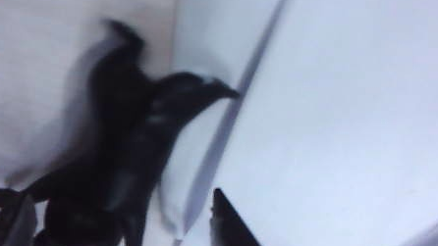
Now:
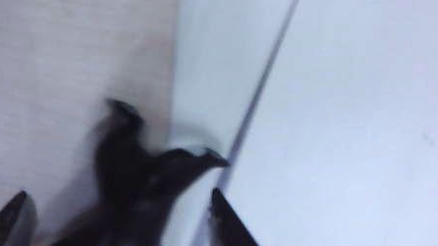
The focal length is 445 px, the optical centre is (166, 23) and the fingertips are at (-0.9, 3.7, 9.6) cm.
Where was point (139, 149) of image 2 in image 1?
[139, 74]
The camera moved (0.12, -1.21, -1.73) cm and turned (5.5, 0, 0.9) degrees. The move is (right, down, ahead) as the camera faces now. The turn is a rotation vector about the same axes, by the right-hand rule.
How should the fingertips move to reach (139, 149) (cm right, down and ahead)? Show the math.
Match in image 1: (139, 74)
Lens distortion: small
Corrected for the turn = (139, 74) rotated by (-5.5, 0, -0.9) degrees = (140, 118)
Disparity in y = 118 - 149 = -31 px
Pixels from centre = 118 - 23 = 95 px
Depth = (focal length * move down - pixels from centre * move ahead) / disparity = (445 * (-1.21) - 95 * (-1.73)) / (-31) = (-538.45 - (-164.35)) / (-31) = -374.1 / (-31) = 12.1 cm
Right of the camera = (x - centre x) * depth / focal length = (139 - 166) * 12.1 / 445 = -0.7 cm
Down from the camera = (y - centre y) * depth / focal length = (149 - 23) * 12.1 / 445 = 3.4 cm
From the fingertips = (right, down, depth) - fingertips = (-0.7, 3.4, 12.1) - (-0.9, 3.7, 9.6) = (0.2, -0.3, 2.5) cm
Between the fingers? no
